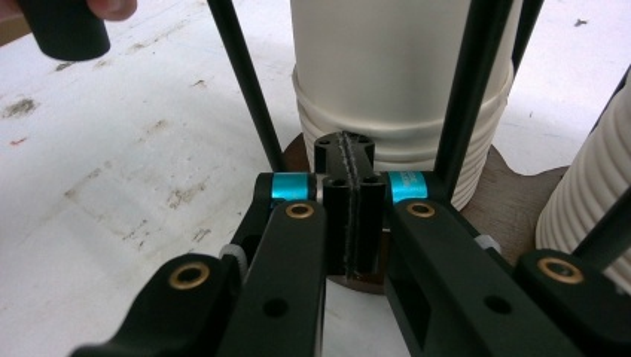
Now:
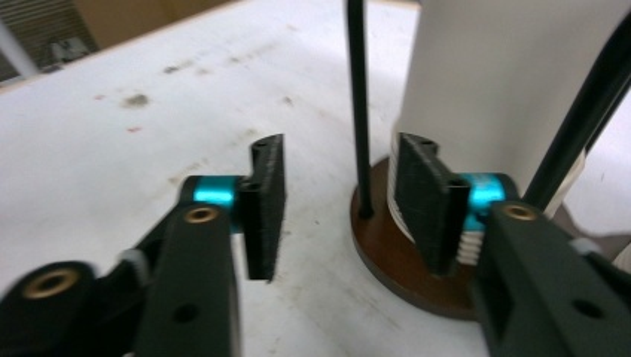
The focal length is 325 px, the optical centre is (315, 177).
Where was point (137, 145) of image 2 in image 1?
[23, 159]
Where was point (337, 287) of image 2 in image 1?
hidden
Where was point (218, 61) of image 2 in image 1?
[119, 50]
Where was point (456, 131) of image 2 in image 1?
[354, 79]
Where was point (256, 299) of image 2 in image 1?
hidden
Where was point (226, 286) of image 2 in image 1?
on the gripper
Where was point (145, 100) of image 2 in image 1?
[31, 105]
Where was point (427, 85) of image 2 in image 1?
[311, 26]
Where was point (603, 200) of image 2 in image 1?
[533, 138]
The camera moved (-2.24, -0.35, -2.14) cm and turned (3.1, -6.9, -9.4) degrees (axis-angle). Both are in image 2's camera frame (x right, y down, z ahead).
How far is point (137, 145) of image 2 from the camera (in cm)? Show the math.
Match in image 1: (23, 159)
Lens distortion: small
Without the rotation = (23, 159) rotated by (-3.1, 6.9, 9.4) degrees = (93, 137)
Disparity in x = 93 − 137 = -44 px
Pixels from centre = 93 − 315 = -222 px
Depth = (focal length × move right − pixels from centre × move ahead) ÷ disparity = (325 × (-2.24) − (-222) × (-2.14)) ÷ (-44) = (-728 − 475.08) ÷ (-44) = -1203.08 ÷ (-44) = 27.3 cm
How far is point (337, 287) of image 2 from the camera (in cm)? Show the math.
Match in image 1: hidden, so can't triangulate
Depth by eye ≈ 15.6 cm
